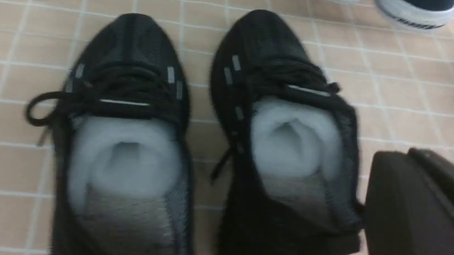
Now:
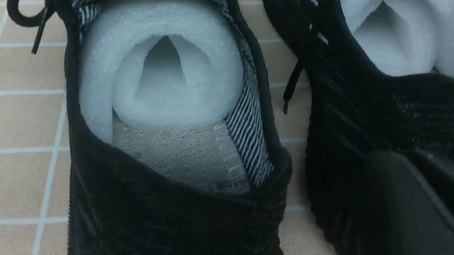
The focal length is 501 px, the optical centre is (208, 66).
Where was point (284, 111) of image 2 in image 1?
[211, 184]
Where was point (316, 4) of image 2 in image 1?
[239, 118]
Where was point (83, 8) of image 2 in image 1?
[75, 118]
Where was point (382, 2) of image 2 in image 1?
[286, 120]
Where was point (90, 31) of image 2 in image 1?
[78, 133]
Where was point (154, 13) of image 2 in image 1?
[128, 125]
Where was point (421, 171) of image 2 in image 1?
on the gripper
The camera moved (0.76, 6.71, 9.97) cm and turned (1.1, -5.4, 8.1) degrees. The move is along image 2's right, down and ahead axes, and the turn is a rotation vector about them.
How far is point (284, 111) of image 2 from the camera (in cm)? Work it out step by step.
In image 1: (211, 184)
Lens distortion: small
Corrected for the turn = (211, 184) rotated by (-1.1, 5.4, -8.1) degrees = (276, 190)
Disparity in y = 190 − 111 = 79 px
Pixels from centre = 190 − 66 = 124 px
Depth = (focal length × move down − pixels from centre × move ahead) / disparity = (501 × 6.71 − 124 × 9.97) / 79 = (3361.71 − 1236.28) / 79 = 2125.43 / 79 = 26.9 cm
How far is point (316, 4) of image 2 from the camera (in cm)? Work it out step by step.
In image 1: (239, 118)
Lens distortion: small
Corrected for the turn = (239, 118) rotated by (-1.1, 5.4, -8.1) degrees = (295, 120)
Disparity in y = 120 − 4 = 116 px
Pixels from centre = 120 − 66 = 54 px
Depth = (focal length × move down − pixels from centre × move ahead) / disparity = (501 × 6.71 − 54 × 9.97) / 116 = (3361.71 − 538.38) / 116 = 2823.33 / 116 = 24.3 cm
